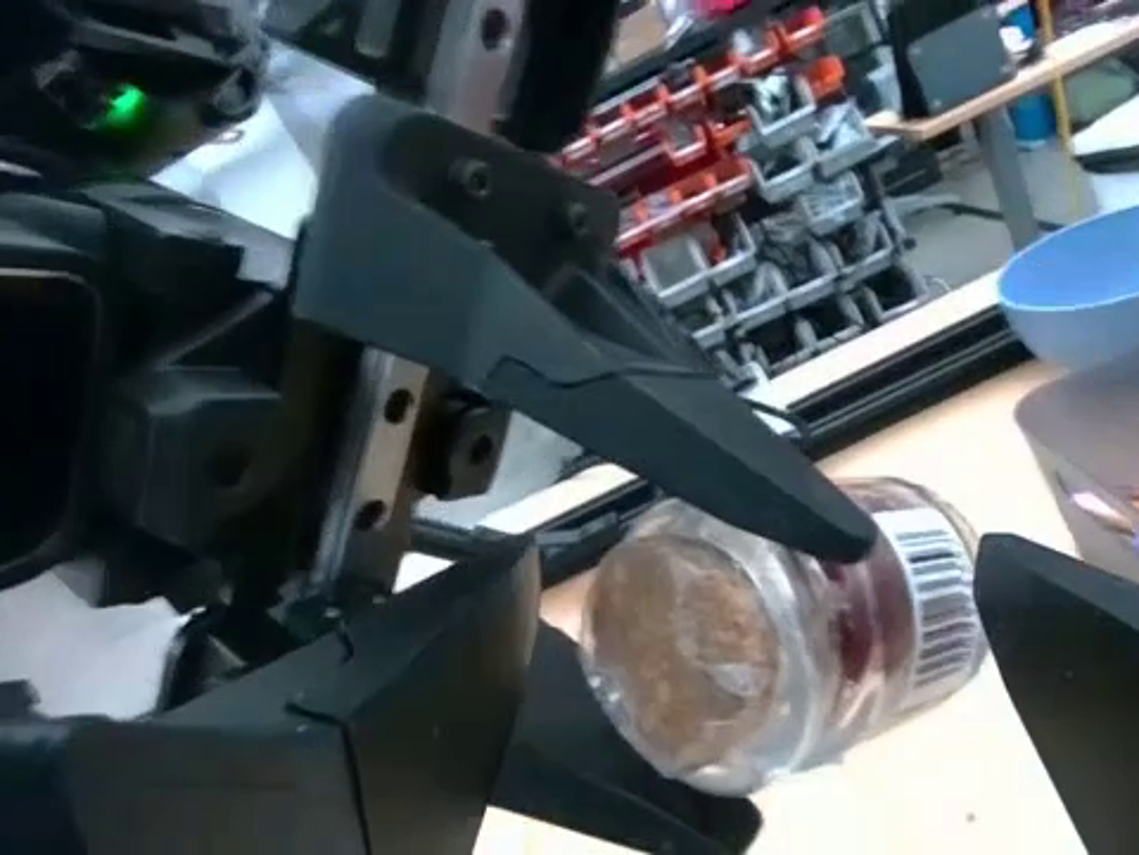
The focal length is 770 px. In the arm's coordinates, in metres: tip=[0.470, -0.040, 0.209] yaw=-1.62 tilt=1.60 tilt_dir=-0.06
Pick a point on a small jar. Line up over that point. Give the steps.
Small jar: at (777, 623)
Where the gripper would land: (754, 560)
Offset right in the image ≈ 0.001 m
Offset up in the image ≈ -0.019 m
Image right, in the arm's axes = (cos(yaw), sin(yaw)) = (cos(-1.62), sin(-1.62)) = (-0.049, -0.999)
Image up, in the arm's axes = (-sin(yaw), cos(yaw)) = (0.999, -0.049)
Move = offset right × image right + offset up × image up = 0.001 × (-0.049, -0.999) + (-0.019) × (0.999, -0.049) = (-0.019, 0.000) m
Goal = tip + move = (0.470, -0.040) + (-0.019, 0.000) = (0.451, -0.040) m
Length of the move = √((-0.019)² + 0.000²) = 0.019 m
Lined up already (within 0.02 m)? 0.019 < 0.02, so yes
